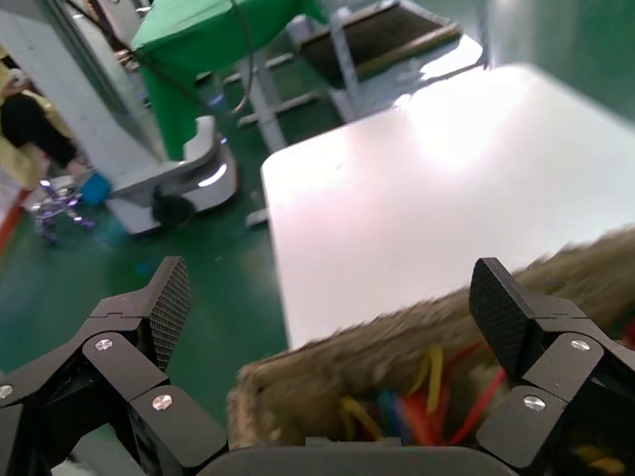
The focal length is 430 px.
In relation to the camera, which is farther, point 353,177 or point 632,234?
point 353,177

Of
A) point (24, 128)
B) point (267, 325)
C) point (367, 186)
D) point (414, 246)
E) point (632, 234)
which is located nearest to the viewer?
point (632, 234)

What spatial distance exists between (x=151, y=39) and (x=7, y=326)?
6.179 feet

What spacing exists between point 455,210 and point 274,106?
2.355 metres

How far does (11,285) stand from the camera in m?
2.574

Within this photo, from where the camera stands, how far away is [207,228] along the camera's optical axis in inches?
86.53

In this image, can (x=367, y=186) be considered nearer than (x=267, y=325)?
Yes

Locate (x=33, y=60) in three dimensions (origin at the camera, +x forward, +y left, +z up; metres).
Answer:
(1.597, 1.083, 0.675)

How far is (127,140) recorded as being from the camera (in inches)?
73.95

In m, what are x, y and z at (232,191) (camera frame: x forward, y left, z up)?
(2.164, 0.429, 0.231)

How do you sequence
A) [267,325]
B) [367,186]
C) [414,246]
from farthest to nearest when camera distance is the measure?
[267,325]
[367,186]
[414,246]

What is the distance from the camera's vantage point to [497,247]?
23.17 inches

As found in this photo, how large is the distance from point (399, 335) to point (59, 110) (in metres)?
1.983

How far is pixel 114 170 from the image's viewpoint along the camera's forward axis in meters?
1.982

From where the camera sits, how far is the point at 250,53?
1.341 m

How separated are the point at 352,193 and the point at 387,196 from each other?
0.224 ft

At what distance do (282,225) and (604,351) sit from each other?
69.5cm

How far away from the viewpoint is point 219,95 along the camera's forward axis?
350.4cm

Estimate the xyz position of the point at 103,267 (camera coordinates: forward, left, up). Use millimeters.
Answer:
(2314, 1172, -161)

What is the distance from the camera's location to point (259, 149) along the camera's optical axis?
2.587 meters

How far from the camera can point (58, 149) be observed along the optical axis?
6.658 feet

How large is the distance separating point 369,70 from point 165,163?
1.014 meters
